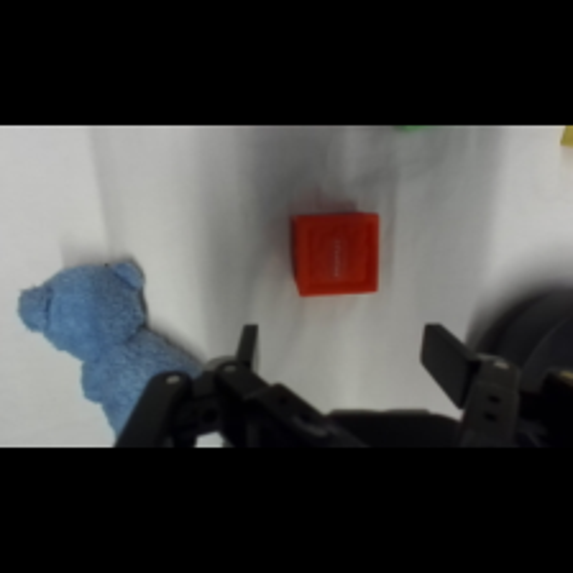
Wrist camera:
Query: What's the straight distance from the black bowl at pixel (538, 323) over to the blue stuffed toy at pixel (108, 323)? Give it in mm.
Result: Roughly 316mm in a straight line.
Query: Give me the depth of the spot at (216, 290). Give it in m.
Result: About 0.264m.
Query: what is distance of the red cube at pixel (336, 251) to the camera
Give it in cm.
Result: It's about 20.8cm away.
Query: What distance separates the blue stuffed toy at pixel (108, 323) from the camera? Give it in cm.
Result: 22.6cm from the camera.
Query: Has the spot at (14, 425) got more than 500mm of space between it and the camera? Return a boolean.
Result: False
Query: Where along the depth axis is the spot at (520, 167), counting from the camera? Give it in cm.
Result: Close to 24.9cm.
